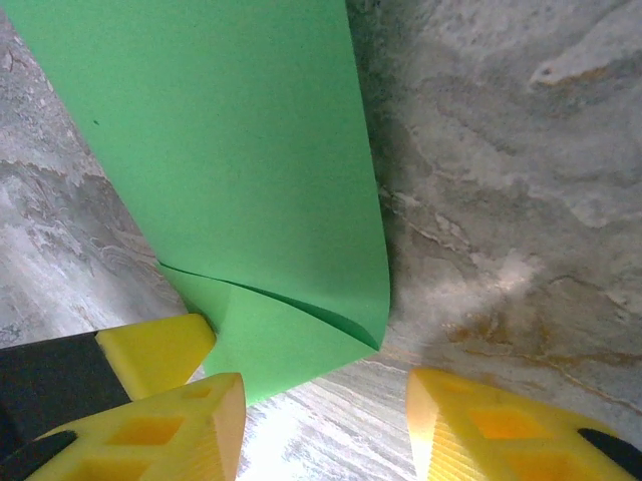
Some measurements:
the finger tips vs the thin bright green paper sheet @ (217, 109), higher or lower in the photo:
lower
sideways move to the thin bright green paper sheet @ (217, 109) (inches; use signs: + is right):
-1.0
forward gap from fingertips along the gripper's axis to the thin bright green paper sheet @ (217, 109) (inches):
1.0
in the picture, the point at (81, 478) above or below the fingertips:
below
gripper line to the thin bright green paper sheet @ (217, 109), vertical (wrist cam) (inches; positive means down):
-2.4
